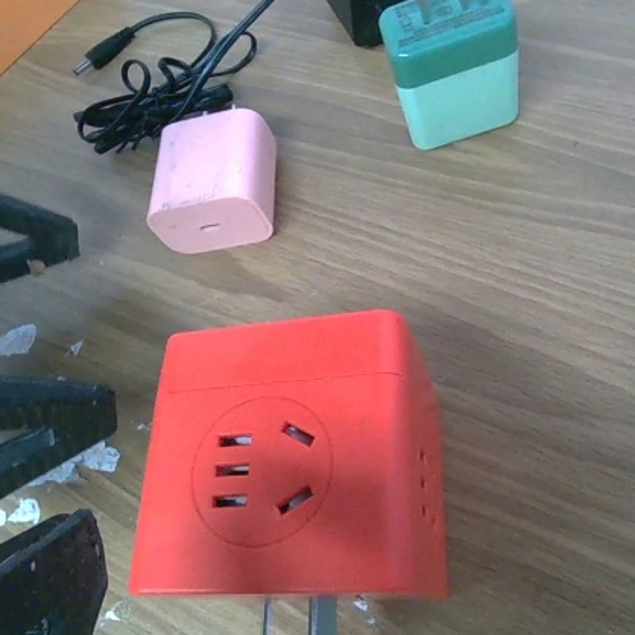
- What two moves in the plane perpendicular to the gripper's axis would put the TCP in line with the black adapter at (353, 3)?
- Left: 0.9 centimeters and up: 8.9 centimeters
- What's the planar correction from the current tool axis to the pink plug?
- Left: 5.6 centimeters and up: 2.5 centimeters
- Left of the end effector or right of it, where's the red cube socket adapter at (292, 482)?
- Left
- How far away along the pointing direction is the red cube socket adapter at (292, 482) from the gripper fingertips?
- 2.3 centimeters
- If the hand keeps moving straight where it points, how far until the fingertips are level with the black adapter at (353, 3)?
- 19.4 centimeters
